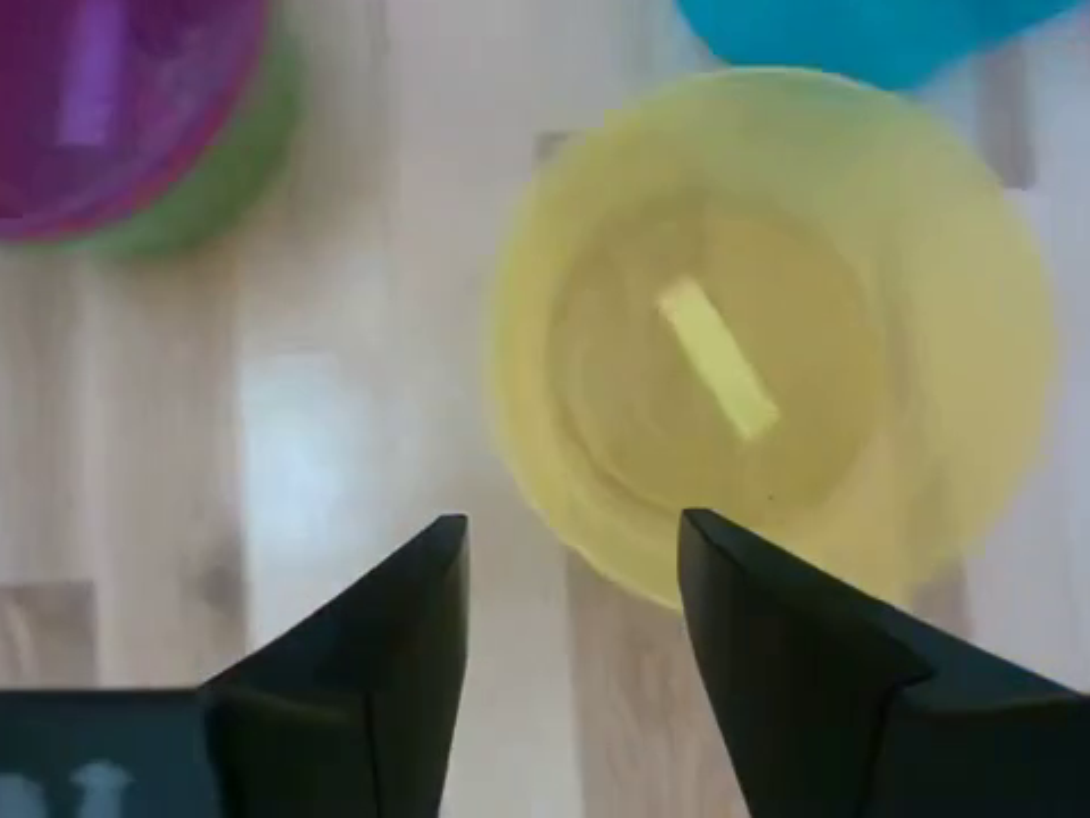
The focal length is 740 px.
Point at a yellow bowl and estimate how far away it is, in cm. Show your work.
Location: (768, 366)
Opposite edges: (487, 338), (1054, 338)
Size in pixels = 1054 − 487 = 567 px
True size ≈ 15.2 cm
Distance = focal length × true size / size in pixels = 740 × 15.2 / 567 = 19.8 cm
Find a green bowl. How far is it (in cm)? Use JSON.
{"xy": [228, 164], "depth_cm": 19.0}
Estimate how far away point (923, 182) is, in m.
0.194
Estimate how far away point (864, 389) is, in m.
0.196
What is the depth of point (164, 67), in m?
0.199
